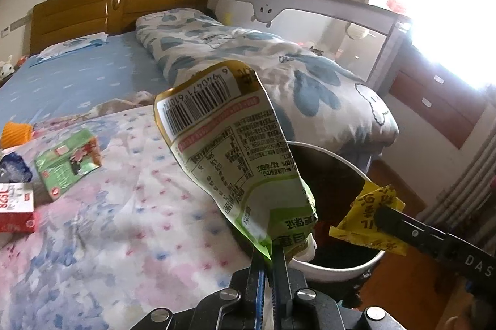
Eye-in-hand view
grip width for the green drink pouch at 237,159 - 0.04 m.
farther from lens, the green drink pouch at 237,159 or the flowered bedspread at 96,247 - The flowered bedspread.
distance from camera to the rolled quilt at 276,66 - 0.47 m.
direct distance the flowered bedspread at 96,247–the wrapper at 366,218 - 0.24 m.
